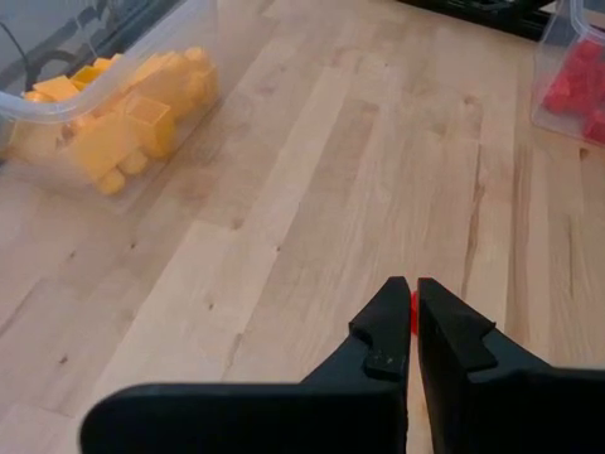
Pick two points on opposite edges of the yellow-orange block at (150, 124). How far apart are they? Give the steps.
Actual size ≈ 4.3 cm
Edges: (136, 134), (171, 112)
Size in the image = √((171 − 136)² + (134 − 112)²) = 41 px
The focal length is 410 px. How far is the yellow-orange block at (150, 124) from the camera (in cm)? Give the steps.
Depth = focal length × actual size / size in the image = 410 × 4.3 / 41 = 43.0 cm
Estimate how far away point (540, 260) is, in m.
0.45
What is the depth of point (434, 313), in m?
0.08
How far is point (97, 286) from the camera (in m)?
0.37
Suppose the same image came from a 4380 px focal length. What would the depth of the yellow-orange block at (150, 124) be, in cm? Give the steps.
Depth = focal length × actual size / size in the image = 4380 × 4.3 / 41 = 459.4 cm
